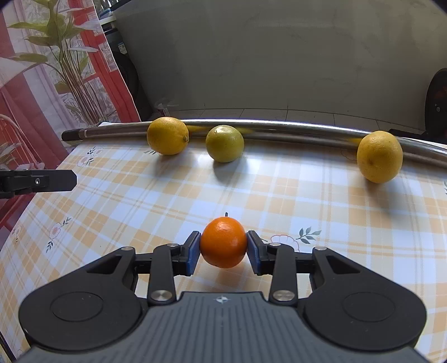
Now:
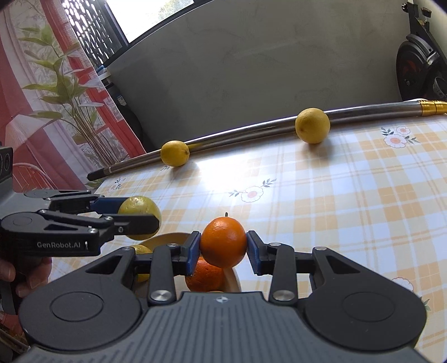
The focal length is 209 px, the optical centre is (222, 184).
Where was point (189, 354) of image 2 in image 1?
on the gripper
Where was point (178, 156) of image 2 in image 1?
[173, 143]
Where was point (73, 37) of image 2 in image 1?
out of view
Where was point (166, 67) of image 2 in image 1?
[178, 20]
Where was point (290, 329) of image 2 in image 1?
on the gripper
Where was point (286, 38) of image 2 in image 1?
[322, 19]
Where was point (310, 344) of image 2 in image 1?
on the gripper
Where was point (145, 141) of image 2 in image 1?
[139, 97]
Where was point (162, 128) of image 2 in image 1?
[161, 84]
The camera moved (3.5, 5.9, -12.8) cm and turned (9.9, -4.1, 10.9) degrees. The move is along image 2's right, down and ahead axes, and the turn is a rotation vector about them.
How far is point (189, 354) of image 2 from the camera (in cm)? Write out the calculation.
In image 1: it moves with the camera, so can't triangulate
Estimated depth ~ 3.4 cm
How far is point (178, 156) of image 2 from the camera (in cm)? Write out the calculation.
In image 1: (173, 143)
Lens distortion: small
Corrected for the turn = (173, 143) rotated by (-9.9, 4.1, -10.9) degrees = (186, 188)
Shift in y = 188 - 156 = 32 px
Pixels from centre = 188 - 184 = 4 px
Depth = (focal length * move down - pixels from centre * move ahead) / shift = (209 * 5.9 - 4 * (-12.8)) / 32 = (1233.1 - (-51.2)) / 32 = 1284.3 / 32 = 40.1 cm
